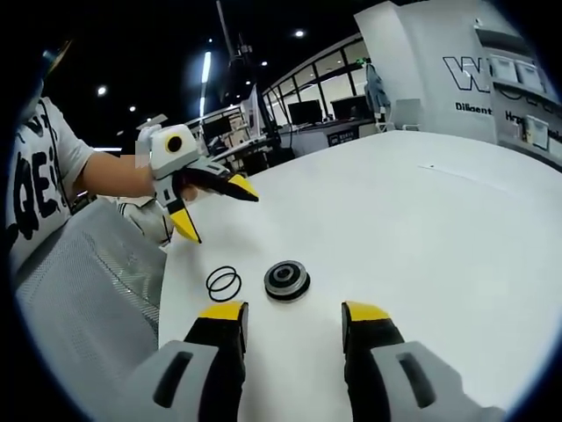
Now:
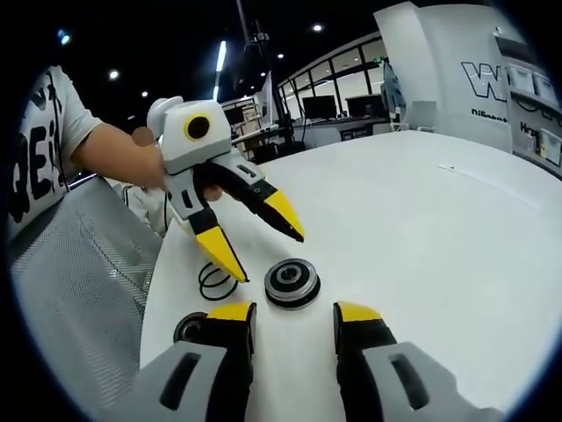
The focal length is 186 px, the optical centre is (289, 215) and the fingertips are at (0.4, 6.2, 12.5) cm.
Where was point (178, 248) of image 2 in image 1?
[185, 256]
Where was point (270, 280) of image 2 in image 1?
[269, 279]
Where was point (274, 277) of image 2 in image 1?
[272, 276]
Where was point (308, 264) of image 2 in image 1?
[299, 264]
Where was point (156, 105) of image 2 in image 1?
[143, 131]
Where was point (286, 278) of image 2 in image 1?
[281, 276]
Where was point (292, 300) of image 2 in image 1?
[287, 294]
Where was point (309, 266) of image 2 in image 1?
[300, 266]
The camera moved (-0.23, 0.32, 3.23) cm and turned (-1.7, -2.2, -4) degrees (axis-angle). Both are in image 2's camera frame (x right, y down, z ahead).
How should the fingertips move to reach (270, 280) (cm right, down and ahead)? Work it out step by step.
In image 1: (269, 279)
Lens distortion: small
Corrected for the turn = (269, 279) rotated by (1.7, 2.2, 4) degrees = (272, 271)
Parallax in y = 271 - 280 = -9 px, too small to triangulate
Depth ≈ 13.9 cm
Right of the camera ≈ -1.5 cm
Down from the camera ≈ 5.2 cm
From the fingertips = (right, down, depth) - fingertips = (-1.5, 5.2, 13.9) - (0.4, 6.2, 12.5) = (-1.9, -1.0, 1.4) cm
Between the fingers? maybe
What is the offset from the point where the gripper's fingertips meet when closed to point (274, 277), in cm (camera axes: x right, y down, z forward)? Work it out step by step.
In image 1: (272, 276)
Lens distortion: small
Corrected for the turn = (272, 276) rotated by (1.7, 2.2, 4) degrees = (275, 269)
Parallax in y = 269 - 277 = -8 px, too small to triangulate
Depth ≈ 14.1 cm
Right of the camera ≈ -1.2 cm
Down from the camera ≈ 4.9 cm
From the fingertips = (right, down, depth) - fingertips = (-1.2, 4.9, 14.1) - (0.4, 6.2, 12.5) = (-1.6, -1.3, 1.6) cm
Between the fingers? no
